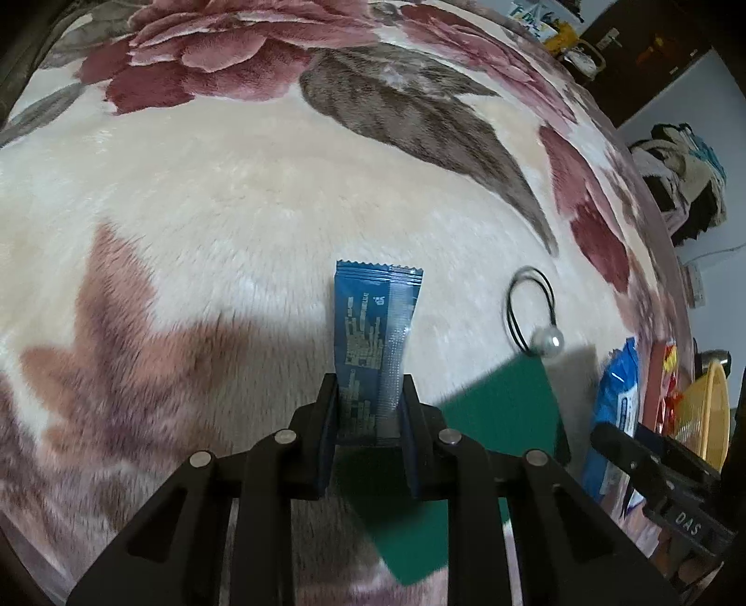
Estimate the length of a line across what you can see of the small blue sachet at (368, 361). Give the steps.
Real span ≈ 7.3 cm
Edge pixels: (359, 445), (380, 264)
Apparent span = √((380 - 359)² + (445 - 264)²) = 182 px
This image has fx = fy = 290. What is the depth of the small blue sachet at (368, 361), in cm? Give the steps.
Distance from the camera = focal length × real span / apparent span = 290 × 7.3 / 182 = 11.6 cm
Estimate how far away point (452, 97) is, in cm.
23.1
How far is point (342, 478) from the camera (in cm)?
12.2
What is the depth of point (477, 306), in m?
0.16
